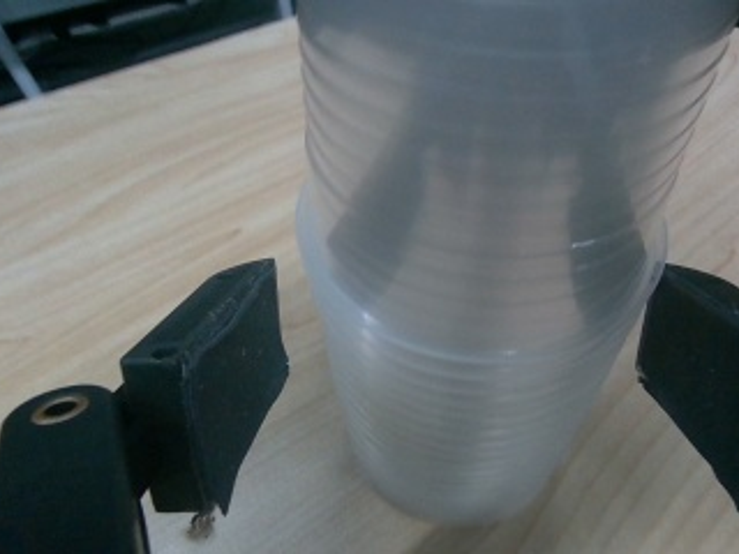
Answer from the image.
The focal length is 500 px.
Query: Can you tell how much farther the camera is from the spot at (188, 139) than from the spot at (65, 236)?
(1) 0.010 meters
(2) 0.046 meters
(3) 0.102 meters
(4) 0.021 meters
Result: (2) 0.046 meters
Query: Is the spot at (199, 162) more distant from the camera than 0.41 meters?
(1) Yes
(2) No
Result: (2) No
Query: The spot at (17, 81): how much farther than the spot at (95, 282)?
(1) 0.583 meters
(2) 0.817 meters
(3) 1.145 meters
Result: (3) 1.145 meters
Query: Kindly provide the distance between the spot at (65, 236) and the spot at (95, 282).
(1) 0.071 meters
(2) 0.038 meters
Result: (2) 0.038 meters
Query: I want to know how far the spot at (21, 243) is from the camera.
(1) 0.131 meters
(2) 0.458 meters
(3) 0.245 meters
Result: (3) 0.245 meters
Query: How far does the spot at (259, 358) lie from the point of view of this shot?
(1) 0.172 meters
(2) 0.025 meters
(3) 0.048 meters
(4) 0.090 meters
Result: (4) 0.090 meters
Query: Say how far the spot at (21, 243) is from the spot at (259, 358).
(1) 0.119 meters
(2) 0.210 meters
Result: (2) 0.210 meters
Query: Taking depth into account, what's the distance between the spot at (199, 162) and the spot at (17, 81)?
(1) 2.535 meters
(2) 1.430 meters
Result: (2) 1.430 meters
